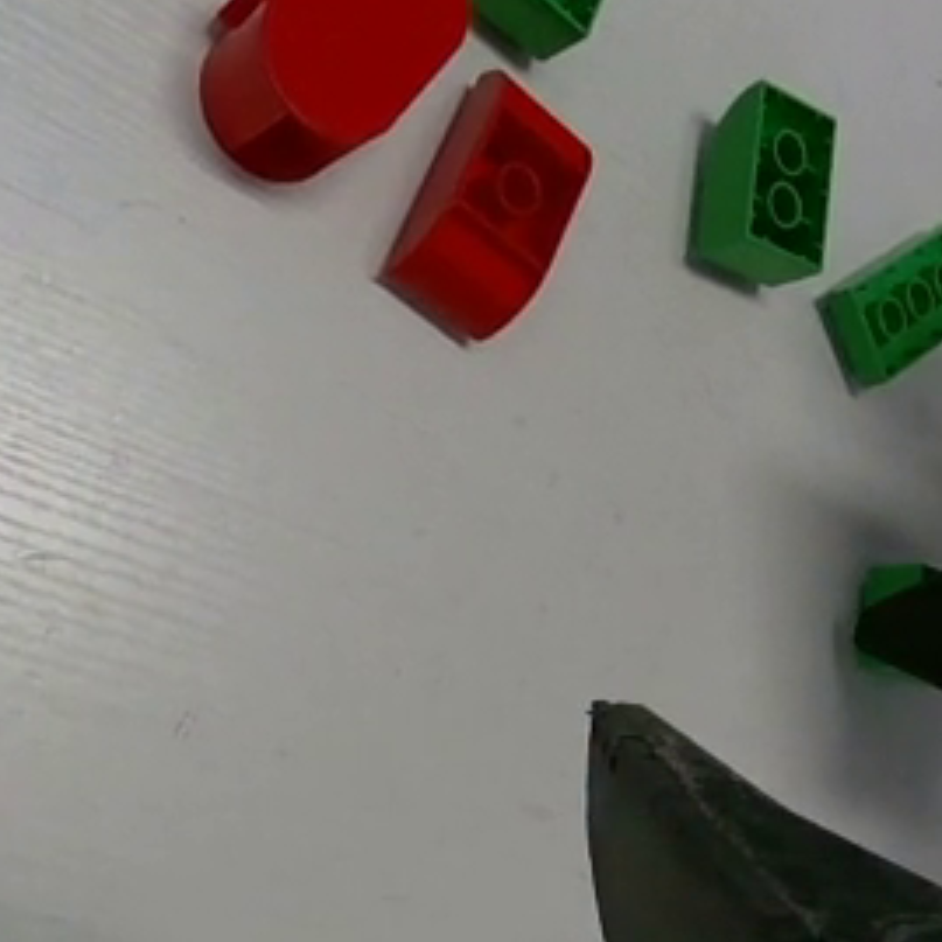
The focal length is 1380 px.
In the camera image, the square green brick near column 768, row 159 is absent from which side of the red block near column 481, row 232: right or left?
A. right
B. left
B. left
If the red block near column 481, row 232 is towed to the right on screen, is it being pulled toward the square green brick near column 768, row 159?
A. no
B. yes
B. yes
